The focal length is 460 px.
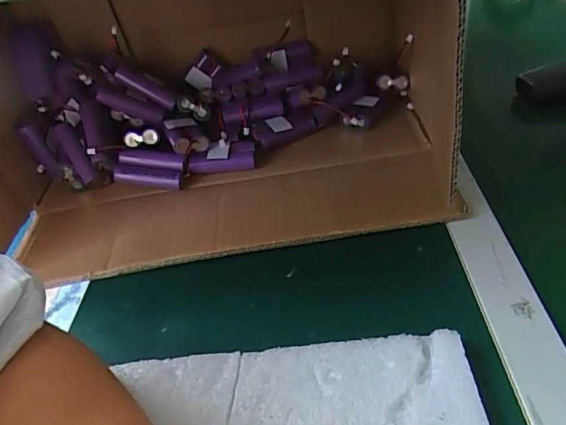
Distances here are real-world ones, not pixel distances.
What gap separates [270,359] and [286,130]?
0.261 metres

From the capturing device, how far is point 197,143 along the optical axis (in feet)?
1.495

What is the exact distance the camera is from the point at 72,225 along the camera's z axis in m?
0.456

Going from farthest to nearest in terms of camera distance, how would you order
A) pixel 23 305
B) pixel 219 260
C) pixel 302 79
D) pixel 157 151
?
1. pixel 302 79
2. pixel 157 151
3. pixel 219 260
4. pixel 23 305

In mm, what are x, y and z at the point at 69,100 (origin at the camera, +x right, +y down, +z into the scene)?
(-218, -114, 489)

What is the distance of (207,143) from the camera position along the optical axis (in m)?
0.467

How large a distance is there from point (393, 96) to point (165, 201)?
27.3 cm

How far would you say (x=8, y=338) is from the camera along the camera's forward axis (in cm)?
23.8

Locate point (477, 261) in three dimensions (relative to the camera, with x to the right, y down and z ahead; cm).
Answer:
(14.9, 3.7, 34.3)

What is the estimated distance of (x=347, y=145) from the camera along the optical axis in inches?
18.92

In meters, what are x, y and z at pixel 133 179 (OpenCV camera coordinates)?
(-0.146, -0.033, 0.467)

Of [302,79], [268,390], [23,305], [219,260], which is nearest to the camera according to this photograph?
[23,305]

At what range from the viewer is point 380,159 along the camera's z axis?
1.493ft

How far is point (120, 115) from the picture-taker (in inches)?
19.43

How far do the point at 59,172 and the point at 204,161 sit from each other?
0.160m

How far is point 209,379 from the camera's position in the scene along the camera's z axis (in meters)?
0.292

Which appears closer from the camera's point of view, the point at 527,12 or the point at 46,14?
the point at 46,14

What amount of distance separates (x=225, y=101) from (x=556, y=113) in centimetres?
38.0

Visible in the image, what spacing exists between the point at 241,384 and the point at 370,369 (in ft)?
0.259

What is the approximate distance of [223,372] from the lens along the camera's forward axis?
293mm

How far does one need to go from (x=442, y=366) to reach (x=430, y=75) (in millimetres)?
331

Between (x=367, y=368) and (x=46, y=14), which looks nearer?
(x=367, y=368)

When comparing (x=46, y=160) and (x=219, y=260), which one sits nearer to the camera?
(x=219, y=260)
